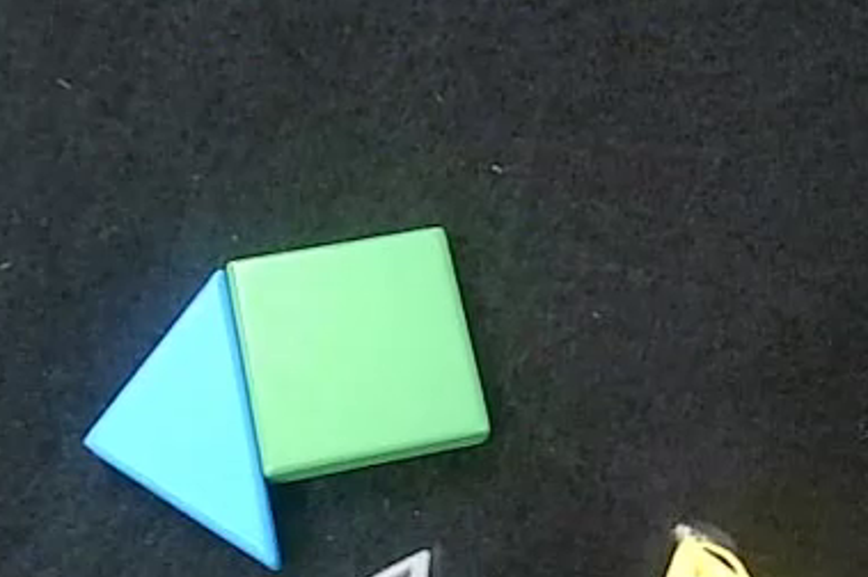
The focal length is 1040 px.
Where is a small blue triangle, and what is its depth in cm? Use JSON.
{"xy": [188, 436], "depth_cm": 15.6}
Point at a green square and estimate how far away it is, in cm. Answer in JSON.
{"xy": [353, 353], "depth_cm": 16.1}
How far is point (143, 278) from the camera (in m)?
0.168
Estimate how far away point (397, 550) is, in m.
0.163
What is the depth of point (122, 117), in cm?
17.3
